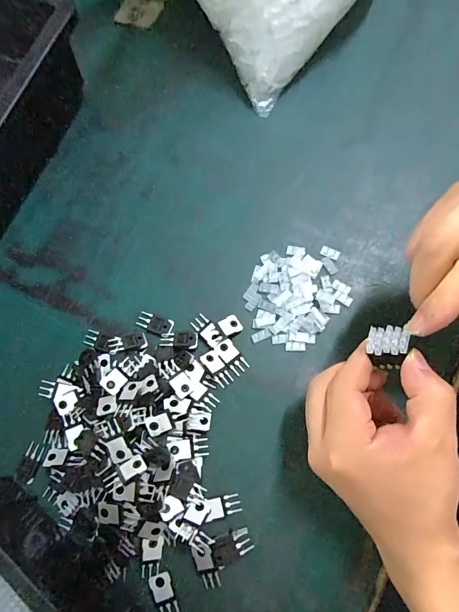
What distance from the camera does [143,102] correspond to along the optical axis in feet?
1.320

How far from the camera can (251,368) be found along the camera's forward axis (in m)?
0.298

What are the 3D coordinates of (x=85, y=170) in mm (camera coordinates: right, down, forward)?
(-143, -131, 376)

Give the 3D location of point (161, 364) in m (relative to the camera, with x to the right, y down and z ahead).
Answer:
(-0.055, 0.049, 0.292)

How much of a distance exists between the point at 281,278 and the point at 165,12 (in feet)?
1.085

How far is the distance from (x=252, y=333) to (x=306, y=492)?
13.0 centimetres

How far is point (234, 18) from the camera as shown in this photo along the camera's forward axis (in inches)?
14.57

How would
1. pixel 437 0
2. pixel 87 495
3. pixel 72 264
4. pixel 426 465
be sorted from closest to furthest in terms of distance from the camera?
1. pixel 426 465
2. pixel 87 495
3. pixel 72 264
4. pixel 437 0

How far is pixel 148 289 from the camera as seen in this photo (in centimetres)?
32.7

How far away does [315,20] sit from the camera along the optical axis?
1.207 feet

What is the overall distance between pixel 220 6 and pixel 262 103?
0.087 m

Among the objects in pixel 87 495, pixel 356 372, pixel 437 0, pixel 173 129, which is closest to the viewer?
pixel 356 372

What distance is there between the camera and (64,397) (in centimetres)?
28.6

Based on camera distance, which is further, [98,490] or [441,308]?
[98,490]

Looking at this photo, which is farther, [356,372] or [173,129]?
[173,129]

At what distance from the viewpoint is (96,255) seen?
0.343 meters

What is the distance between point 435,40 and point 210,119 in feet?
2.277

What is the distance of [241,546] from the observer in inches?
9.85

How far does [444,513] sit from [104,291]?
298 millimetres

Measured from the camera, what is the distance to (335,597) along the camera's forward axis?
9.46 inches

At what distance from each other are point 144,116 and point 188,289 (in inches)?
7.72

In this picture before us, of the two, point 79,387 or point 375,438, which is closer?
point 375,438

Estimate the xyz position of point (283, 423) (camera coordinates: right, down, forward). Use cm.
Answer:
(4.2, 9.4, 28.3)
